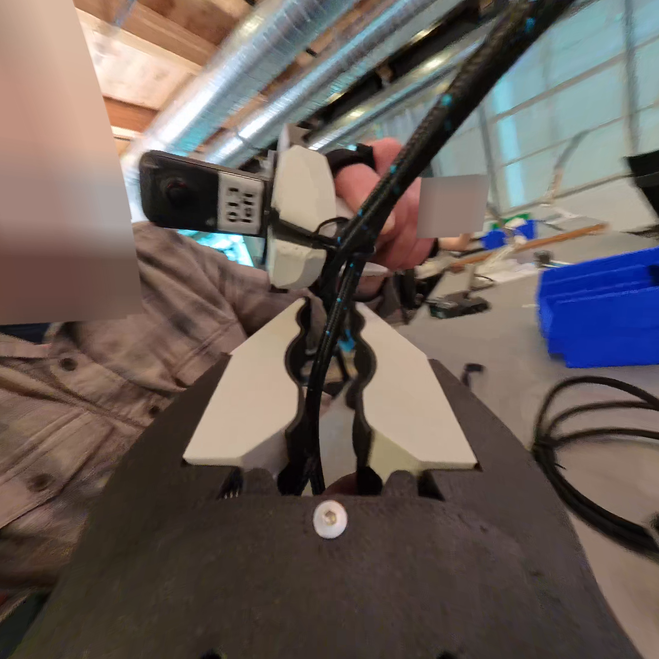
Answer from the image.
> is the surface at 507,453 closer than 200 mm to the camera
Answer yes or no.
yes
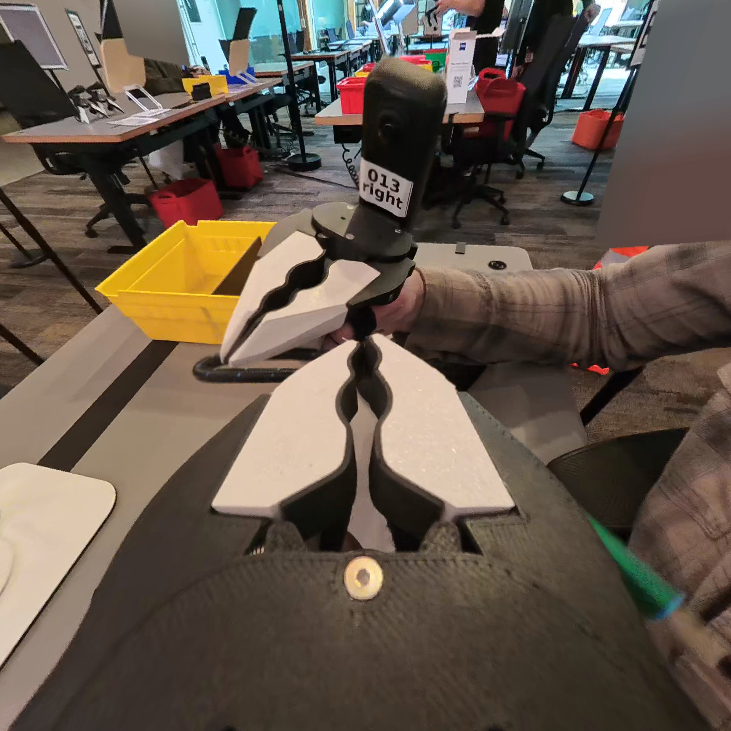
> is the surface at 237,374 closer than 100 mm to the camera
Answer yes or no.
no
